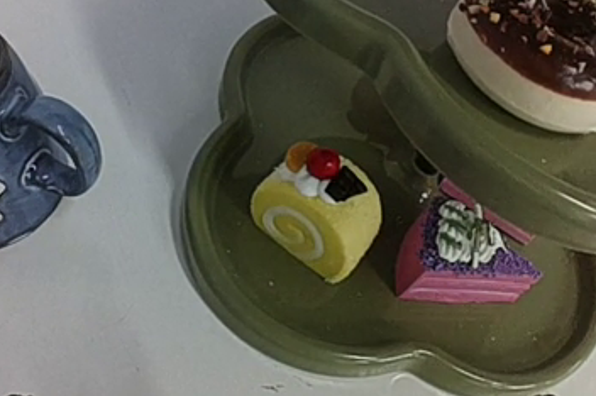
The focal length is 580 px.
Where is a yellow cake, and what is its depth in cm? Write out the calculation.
Pixel: (319, 203)
Edge pixels: (275, 170), (370, 246)
Apparent size = sqrt((370 - 275)^2 + (246 - 170)^2) = 122 px
Physical size ≈ 5.6 cm
Distance = focal length * physical size / apparent size = 580 * 5.6 / 122 = 26.6 cm
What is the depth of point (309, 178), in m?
0.256
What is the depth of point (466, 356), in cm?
26.5
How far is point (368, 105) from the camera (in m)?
0.363
